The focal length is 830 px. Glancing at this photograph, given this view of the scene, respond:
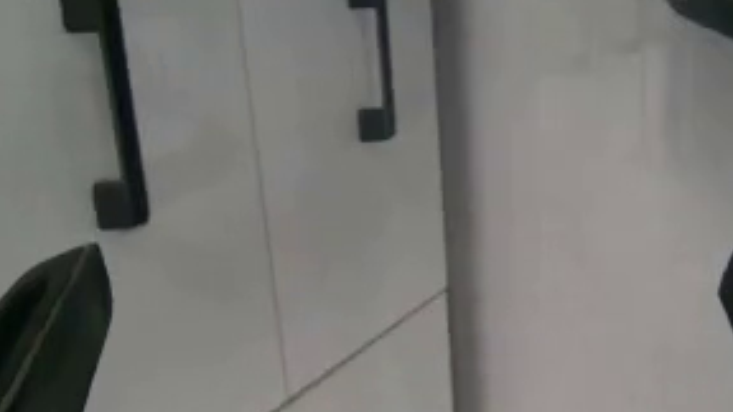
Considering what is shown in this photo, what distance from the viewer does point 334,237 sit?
498 mm

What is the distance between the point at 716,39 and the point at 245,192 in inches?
14.10

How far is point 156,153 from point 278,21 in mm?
113

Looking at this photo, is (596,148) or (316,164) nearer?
(316,164)

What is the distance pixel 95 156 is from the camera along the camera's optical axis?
35.1 cm

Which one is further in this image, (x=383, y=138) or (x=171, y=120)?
(x=383, y=138)

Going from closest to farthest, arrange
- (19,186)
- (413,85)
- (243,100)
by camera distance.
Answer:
(19,186), (243,100), (413,85)

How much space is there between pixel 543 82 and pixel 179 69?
349 millimetres

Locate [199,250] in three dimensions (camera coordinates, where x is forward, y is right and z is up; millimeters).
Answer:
(404, -83, -22)

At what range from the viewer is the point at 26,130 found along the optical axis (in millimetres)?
324

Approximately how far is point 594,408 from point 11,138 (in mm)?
530

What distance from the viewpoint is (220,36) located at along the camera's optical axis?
415 mm

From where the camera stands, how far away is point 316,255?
19.03 inches

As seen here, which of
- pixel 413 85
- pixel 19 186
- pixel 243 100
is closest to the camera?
pixel 19 186

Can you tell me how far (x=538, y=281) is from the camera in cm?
69.0

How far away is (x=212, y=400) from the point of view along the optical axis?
1.358ft

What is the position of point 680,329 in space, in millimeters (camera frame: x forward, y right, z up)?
(636, 243, -96)

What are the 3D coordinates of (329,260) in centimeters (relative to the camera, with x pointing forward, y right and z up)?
(49.6, -2.4, -3.3)

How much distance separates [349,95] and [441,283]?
0.174 m

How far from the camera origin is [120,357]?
0.363 m

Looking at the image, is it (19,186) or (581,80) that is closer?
(19,186)

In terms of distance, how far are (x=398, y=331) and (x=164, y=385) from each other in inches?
8.41

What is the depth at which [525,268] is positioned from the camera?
2.272 ft
